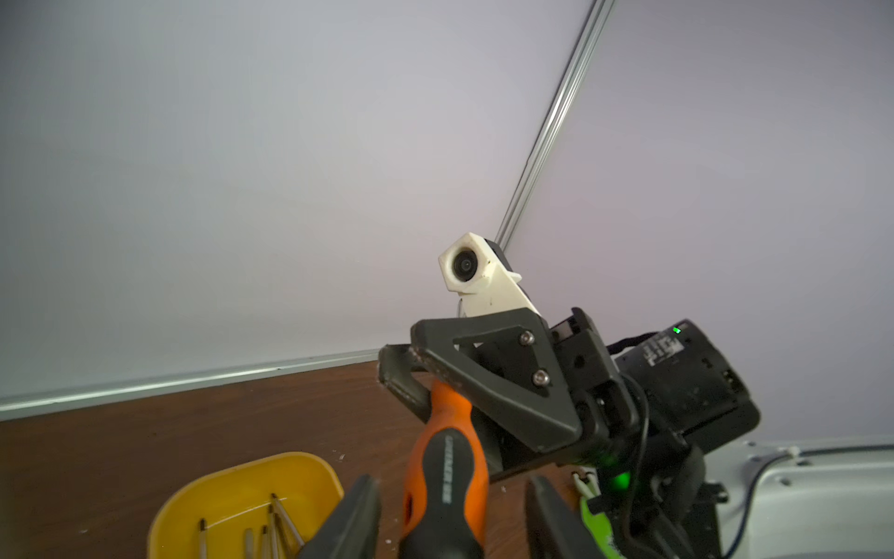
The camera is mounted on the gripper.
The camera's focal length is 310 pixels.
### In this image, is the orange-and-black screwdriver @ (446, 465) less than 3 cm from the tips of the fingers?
Yes

